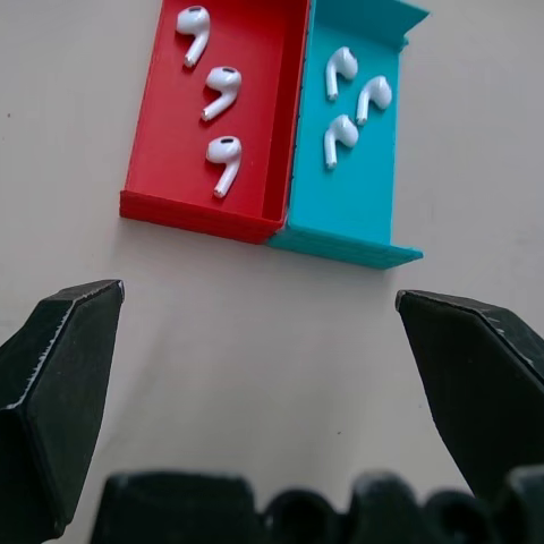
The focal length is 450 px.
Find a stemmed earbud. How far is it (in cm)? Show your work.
Position in the image: (226, 150)
Edges: (223, 137), (223, 196)
Size in pixels = 196 - 137 = 59 px
Physical size ≈ 3.0 cm
Distance = focal length × physical size / size in pixels = 450 × 3.0 / 59 = 22.9 cm
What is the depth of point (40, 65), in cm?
21.6
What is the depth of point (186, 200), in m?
0.217
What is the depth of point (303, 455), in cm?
20.3
